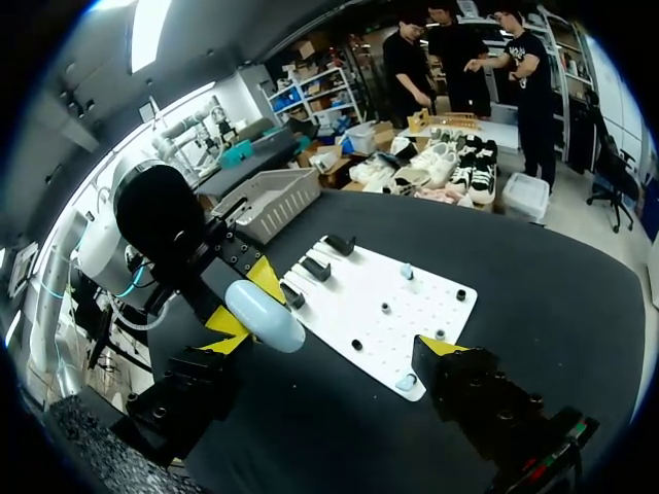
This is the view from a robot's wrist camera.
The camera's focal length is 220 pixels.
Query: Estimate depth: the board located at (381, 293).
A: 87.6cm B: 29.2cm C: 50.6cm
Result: B: 29.2cm
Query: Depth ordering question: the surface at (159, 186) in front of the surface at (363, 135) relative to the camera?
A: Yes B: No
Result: A: Yes
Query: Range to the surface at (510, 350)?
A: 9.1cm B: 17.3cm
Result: B: 17.3cm
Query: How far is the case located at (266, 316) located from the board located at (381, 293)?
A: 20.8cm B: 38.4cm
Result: A: 20.8cm
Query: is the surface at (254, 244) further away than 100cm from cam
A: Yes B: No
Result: B: No
